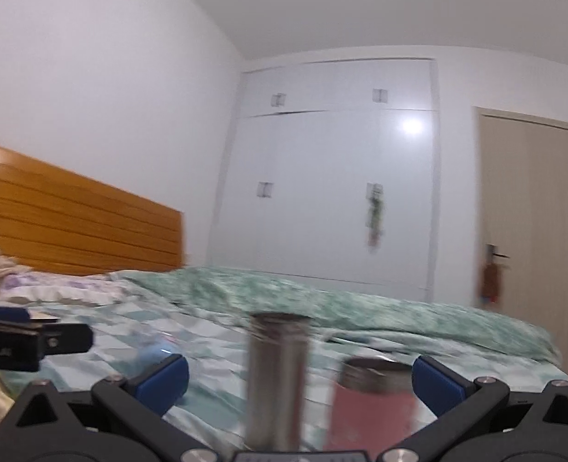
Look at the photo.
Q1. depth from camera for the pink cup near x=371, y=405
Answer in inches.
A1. The camera is 9.9 in from the pink cup near x=371, y=405.

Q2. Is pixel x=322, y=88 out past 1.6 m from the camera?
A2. Yes.

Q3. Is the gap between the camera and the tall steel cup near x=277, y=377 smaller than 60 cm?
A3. Yes.

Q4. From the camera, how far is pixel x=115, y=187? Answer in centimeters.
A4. 190.0 cm, roughly.

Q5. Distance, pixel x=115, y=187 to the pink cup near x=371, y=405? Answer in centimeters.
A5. The distance is about 202.2 cm.

